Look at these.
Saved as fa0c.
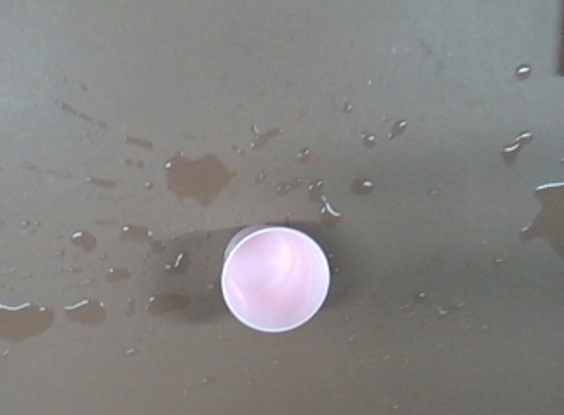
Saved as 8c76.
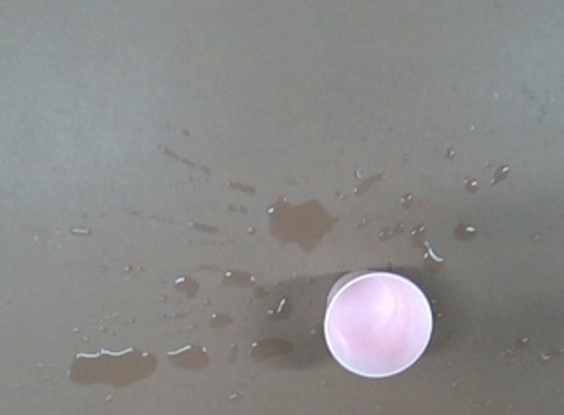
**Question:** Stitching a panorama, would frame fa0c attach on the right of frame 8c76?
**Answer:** Yes.

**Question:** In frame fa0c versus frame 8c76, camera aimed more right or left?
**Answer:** Right.

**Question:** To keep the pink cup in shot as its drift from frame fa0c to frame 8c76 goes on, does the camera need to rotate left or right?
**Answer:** Right.

